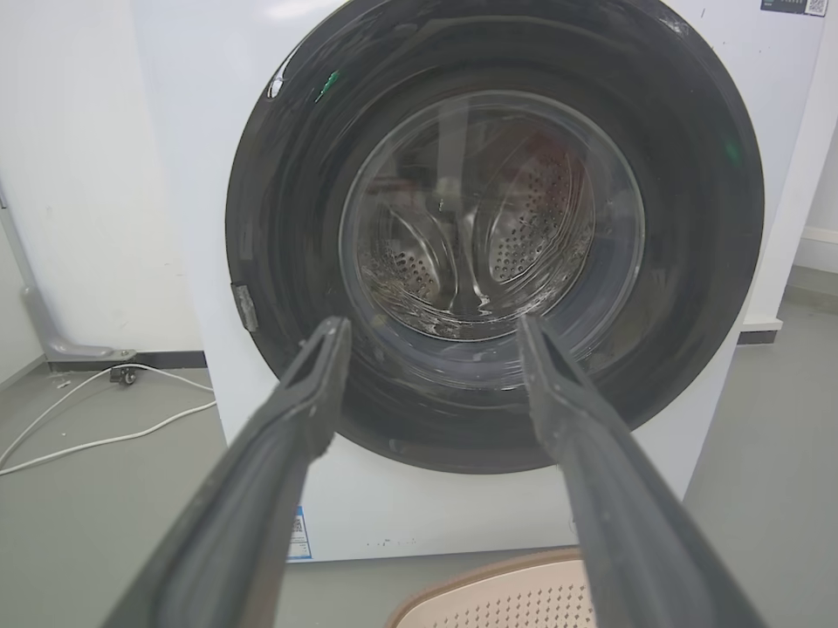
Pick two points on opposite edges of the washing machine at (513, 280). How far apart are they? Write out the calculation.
Actual span ≈ 55.1 cm
Opposite edges: (189, 280), (751, 280)
Apparent span = 751 − 189 = 562 px
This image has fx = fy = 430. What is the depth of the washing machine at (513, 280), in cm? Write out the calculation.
Distance from the camera = focal length × actual span / apparent span = 430 × 55.1 / 562 = 42.2 cm
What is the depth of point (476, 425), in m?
0.488
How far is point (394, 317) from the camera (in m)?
0.505
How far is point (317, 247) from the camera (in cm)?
41.8
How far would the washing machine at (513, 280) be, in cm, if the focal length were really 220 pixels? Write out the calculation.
Distance from the camera = focal length × actual span / apparent span = 220 × 55.1 / 562 = 21.6 cm
